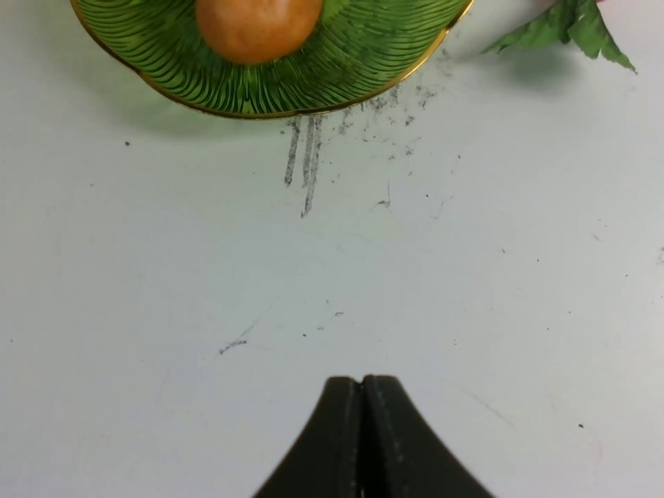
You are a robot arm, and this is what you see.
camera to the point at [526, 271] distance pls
About 36.1cm from the camera.
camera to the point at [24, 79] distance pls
About 40.2cm from the camera.
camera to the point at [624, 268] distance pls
About 35.8cm from the camera.
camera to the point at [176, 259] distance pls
About 37.5cm from the camera.
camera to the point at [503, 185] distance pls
About 37.2cm from the camera.
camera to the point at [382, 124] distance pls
About 38.3cm from the camera.
